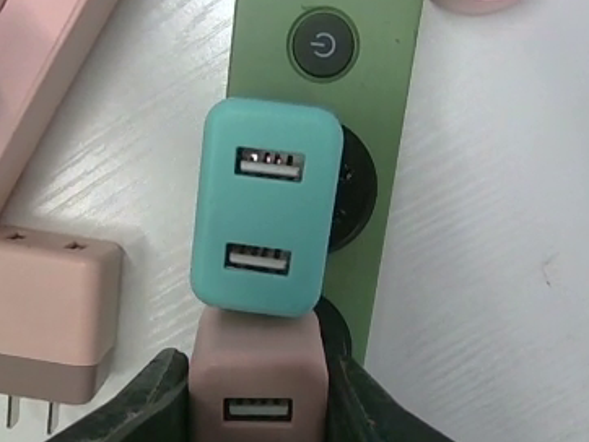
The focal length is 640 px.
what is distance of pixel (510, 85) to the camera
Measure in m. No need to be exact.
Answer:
Around 0.19 m.
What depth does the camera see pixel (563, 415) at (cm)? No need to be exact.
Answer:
Around 21 cm.
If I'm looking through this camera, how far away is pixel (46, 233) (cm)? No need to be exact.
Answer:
Around 19 cm.
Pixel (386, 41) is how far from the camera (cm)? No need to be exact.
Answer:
Around 16 cm.
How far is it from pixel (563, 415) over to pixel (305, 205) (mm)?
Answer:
Around 142 mm.
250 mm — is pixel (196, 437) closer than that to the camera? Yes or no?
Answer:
Yes.
